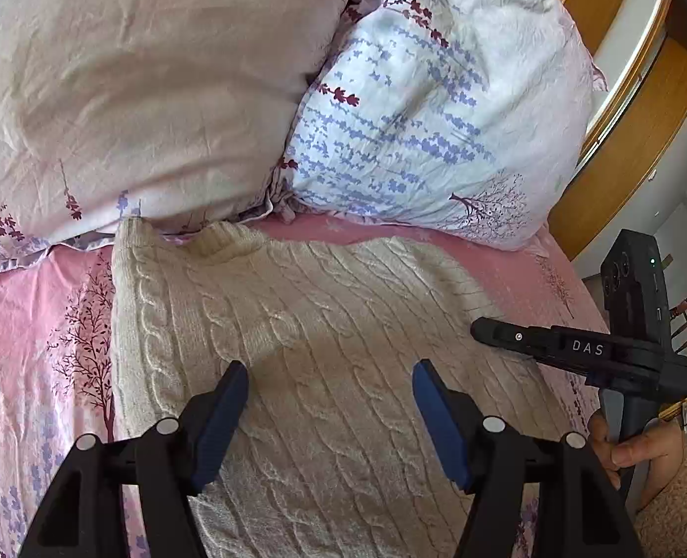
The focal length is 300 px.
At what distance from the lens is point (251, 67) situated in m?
0.15

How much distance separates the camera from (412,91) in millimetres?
186

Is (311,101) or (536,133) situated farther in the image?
(536,133)

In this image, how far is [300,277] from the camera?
185 millimetres

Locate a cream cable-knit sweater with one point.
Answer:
(313, 364)

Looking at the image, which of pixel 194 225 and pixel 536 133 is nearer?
pixel 194 225

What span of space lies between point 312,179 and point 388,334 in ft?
0.44

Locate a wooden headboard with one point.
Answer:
(639, 132)

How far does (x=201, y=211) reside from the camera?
0.19 metres

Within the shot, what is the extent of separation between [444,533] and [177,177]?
0.823 ft

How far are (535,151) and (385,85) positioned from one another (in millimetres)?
184

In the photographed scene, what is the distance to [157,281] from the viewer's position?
0.13 metres

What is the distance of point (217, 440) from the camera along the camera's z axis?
0.234 feet

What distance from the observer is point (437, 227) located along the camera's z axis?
31.8cm

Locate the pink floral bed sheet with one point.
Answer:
(22, 344)

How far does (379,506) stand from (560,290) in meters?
0.47

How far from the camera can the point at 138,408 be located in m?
0.09

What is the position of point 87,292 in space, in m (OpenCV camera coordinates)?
(-0.175, 0.007, 0.153)

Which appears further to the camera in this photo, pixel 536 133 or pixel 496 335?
pixel 536 133

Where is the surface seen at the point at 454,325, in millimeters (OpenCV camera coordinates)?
(75, 31, 194)
